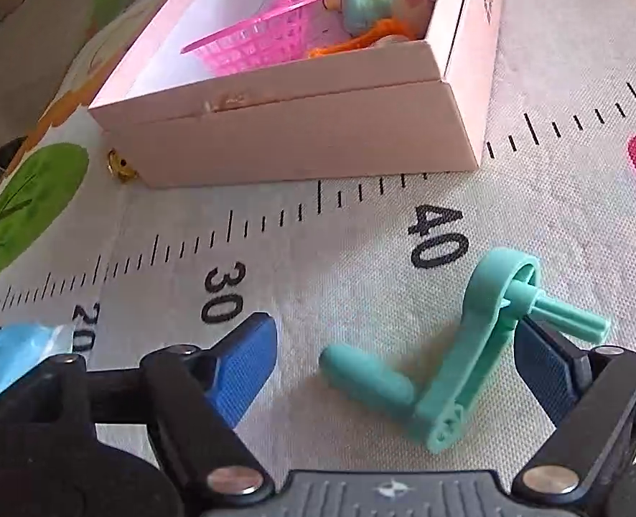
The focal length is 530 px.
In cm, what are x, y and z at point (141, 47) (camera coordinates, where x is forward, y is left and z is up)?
(29.2, 11.0, 12.2)

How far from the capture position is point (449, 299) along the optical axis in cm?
19.2

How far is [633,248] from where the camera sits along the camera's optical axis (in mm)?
166

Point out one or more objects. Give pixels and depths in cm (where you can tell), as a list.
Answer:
- blue tissue pack (2,368): 22.9 cm
- teal plastic crank handle (457,357)
- pink basket (260,38): 24.6 cm
- pink open box (307,120): 21.8 cm

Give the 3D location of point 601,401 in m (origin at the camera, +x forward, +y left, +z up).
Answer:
(0.071, -0.042, -0.023)

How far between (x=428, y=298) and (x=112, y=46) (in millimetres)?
468

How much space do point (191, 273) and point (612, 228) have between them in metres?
0.193

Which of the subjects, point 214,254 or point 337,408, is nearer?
point 337,408

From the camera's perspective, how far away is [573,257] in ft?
0.579

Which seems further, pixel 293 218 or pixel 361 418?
pixel 293 218

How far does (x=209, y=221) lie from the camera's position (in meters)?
0.278

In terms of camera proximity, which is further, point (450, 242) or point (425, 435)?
point (450, 242)

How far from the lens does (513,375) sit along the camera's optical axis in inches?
6.55

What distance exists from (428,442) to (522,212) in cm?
9.8

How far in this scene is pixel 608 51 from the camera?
8.43 inches

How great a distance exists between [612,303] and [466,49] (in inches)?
4.58

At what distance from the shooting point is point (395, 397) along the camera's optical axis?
0.170m

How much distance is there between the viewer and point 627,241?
168 millimetres
